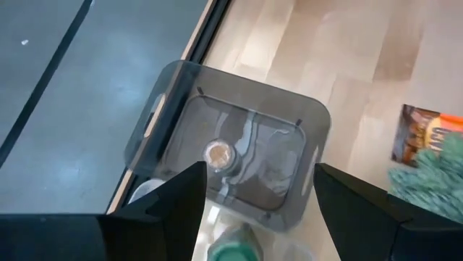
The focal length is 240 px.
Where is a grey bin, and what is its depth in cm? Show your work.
Pixel: (214, 112)
Edge pixels: (208, 197), (254, 81)
Size in the image = sqrt((254 - 208)^2 + (197 - 81)^2) = 125 px
Actual size ≈ 17.5 cm
Distance from the camera = focal length * actual size / size in the image = 240 * 17.5 / 125 = 33.6 cm
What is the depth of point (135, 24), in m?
1.370
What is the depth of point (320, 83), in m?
0.331
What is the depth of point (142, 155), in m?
0.263
